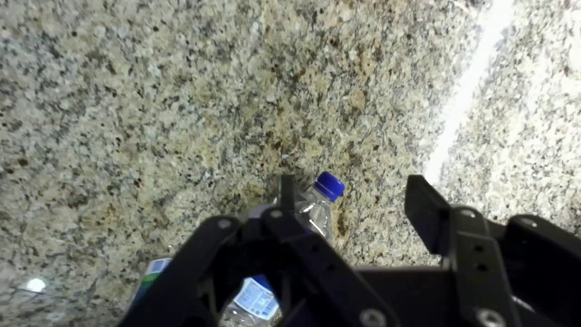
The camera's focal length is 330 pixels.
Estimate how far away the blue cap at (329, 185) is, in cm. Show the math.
Real size ≈ 3.1 cm
Edge pixels: (318, 176), (341, 195)
Size in pixels = √((341 - 318)² + (195 - 176)²) = 30 px
Distance = focal length · real size / size in pixels = 330 · 3.1 / 30 = 34.1 cm
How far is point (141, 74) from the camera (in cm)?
33.9
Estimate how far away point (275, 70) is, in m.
0.364
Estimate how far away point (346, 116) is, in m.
0.389
